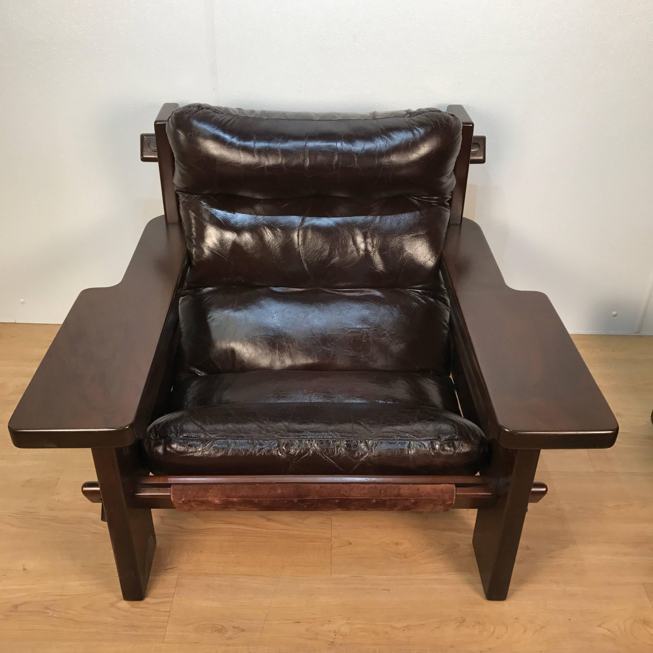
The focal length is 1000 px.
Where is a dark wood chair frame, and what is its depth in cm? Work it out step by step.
Location: (137, 387)
Edge pixels: (27, 392), (603, 401)
Span in pixels = sqrt((603 - 27)^2 + (401 - 392)^2) = 576 px
Physical span: about 100.8 cm
Distance from the camera = focal length * physical span / span in pixels = 1000 * 100.8 / 576 = 175.0 cm
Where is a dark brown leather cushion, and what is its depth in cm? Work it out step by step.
Location: (313, 296)
Edge pixels: (313, 115), (315, 473)
Span in pixels = sqrt((315 - 313)^2 + (473 - 115)^2) = 358 px
Physical span: about 71.4 cm
Distance from the camera = focal length * physical span / span in pixels = 1000 * 71.4 / 358 = 199.4 cm
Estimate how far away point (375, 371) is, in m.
2.024
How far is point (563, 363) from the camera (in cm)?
172.9
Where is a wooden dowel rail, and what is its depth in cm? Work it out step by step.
Location: (313, 486)
Edge pixels: (81, 489), (545, 486)
Span in pixels = sqrt((545 - 81)^2 + (489 - 486)^2) = 464 px
Physical span: about 80.9 cm
Distance from the camera = focal length * physical span / span in pixels = 1000 * 80.9 / 464 = 174.4 cm
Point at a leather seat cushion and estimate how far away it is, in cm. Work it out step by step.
Location: (315, 426)
Edge pixels: (151, 426), (482, 433)
Span in pixels = sqrt((482 - 151)^2 + (433 - 426)^2) = 331 px
Physical span: about 58.5 cm
Distance from the camera = focal length * physical span / span in pixels = 1000 * 58.5 / 331 = 176.7 cm
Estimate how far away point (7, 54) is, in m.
2.169
